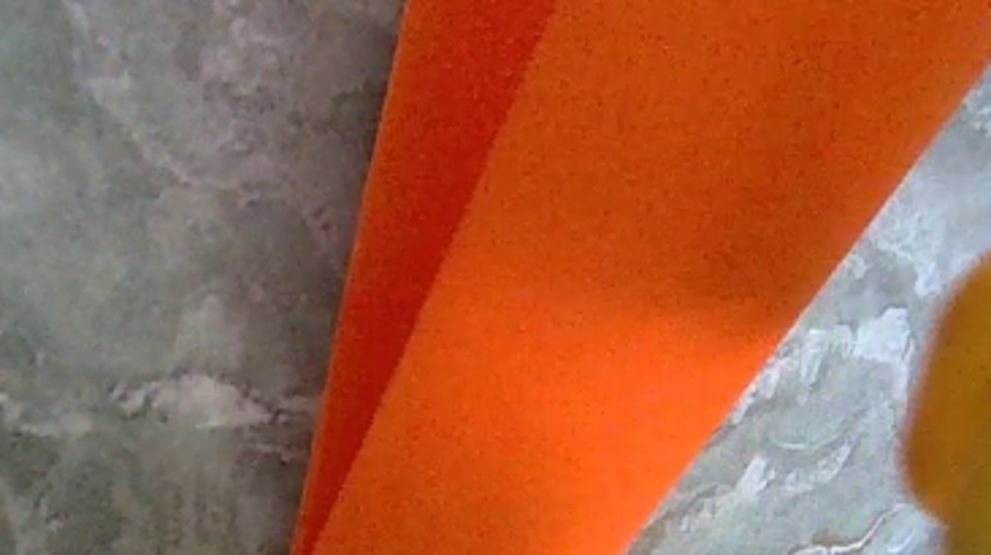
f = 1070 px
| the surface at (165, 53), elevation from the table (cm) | 0.0 |
